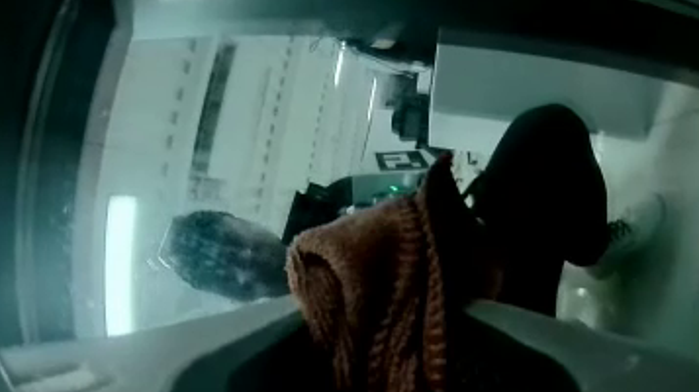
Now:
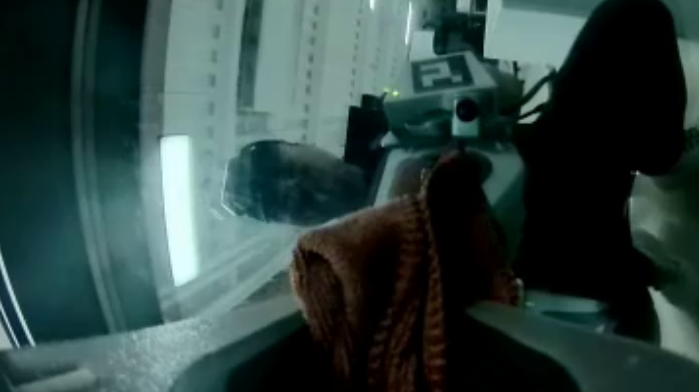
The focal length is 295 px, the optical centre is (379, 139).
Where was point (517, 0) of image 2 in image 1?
[454, 108]
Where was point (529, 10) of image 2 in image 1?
[464, 116]
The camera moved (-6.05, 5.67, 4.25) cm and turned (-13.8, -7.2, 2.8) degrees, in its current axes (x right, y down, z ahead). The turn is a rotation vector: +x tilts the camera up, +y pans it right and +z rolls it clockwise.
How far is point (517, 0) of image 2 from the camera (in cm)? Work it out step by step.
In image 1: (454, 108)
Lens distortion: too large to triangulate
Estimated depth: about 58.1 cm
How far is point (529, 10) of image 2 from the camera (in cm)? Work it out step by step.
In image 1: (464, 116)
Lens distortion: too large to triangulate
Estimated depth: about 57.8 cm
